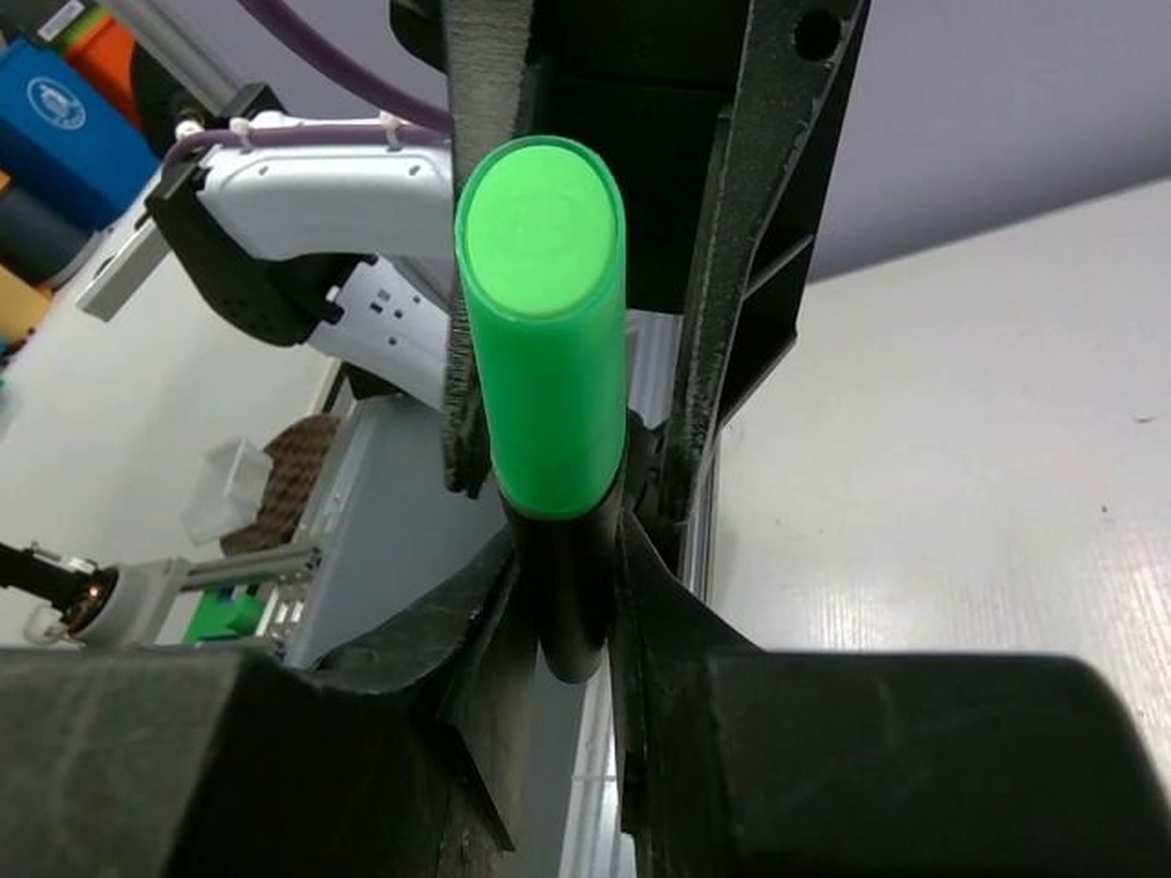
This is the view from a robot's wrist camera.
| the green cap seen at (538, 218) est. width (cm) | 1.5 |
